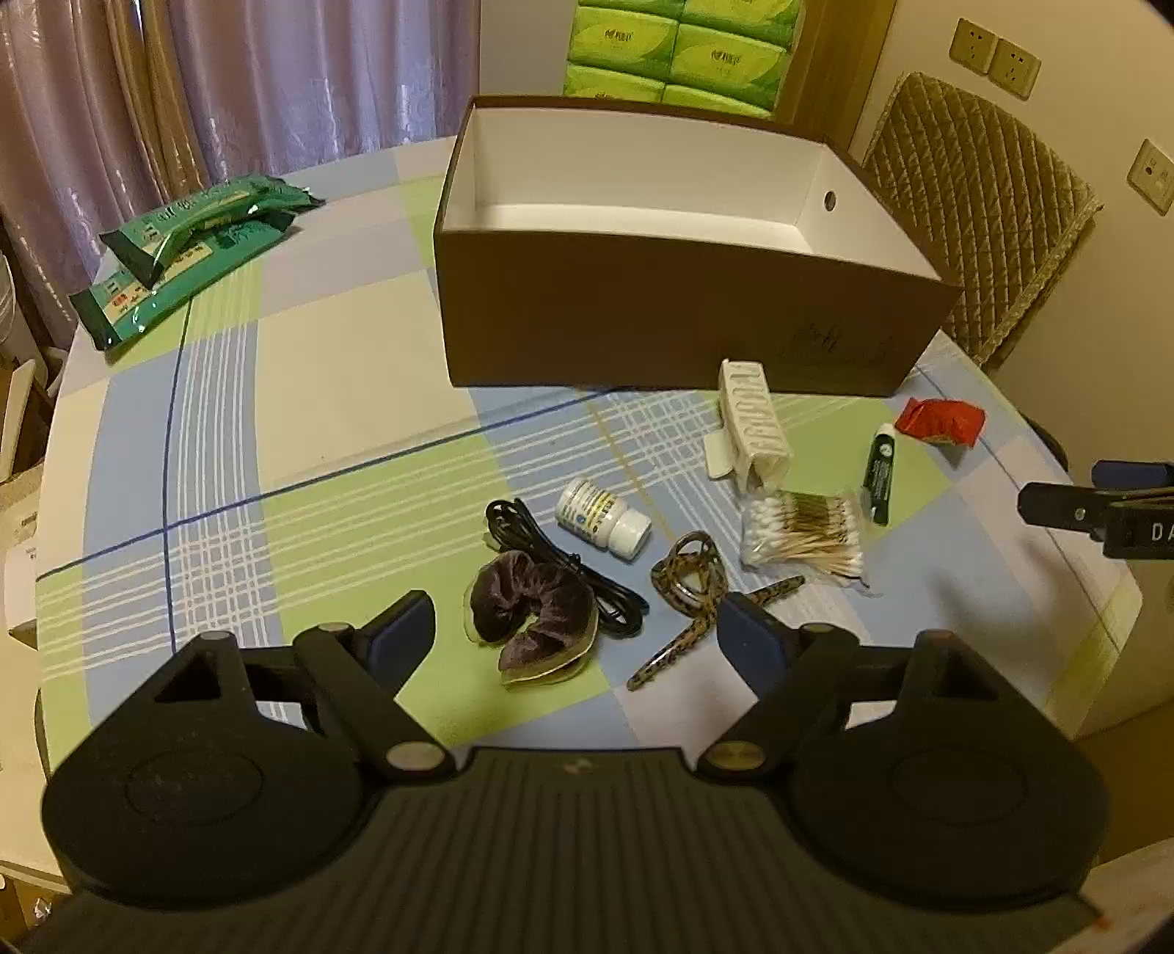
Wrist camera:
**Question:** Which way could the cotton swabs slide in the image and risk hitting the pill bottle located at (604, 518), right or left?
A. right
B. left
**Answer:** B

**Question:** Suppose the image is cut in two down the middle and only the right piece is saved. Is the cotton swabs in the saved piece?
A. yes
B. no
**Answer:** A

